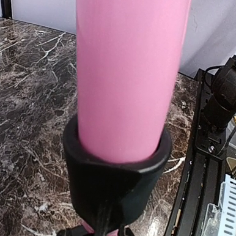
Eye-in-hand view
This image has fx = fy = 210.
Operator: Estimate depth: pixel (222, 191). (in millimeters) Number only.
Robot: 322
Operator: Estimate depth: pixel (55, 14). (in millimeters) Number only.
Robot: 634
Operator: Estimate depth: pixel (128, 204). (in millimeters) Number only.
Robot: 75
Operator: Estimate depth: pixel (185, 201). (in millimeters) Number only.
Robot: 302
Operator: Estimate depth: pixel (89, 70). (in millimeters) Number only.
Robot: 53
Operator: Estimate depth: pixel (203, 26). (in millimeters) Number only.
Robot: 509
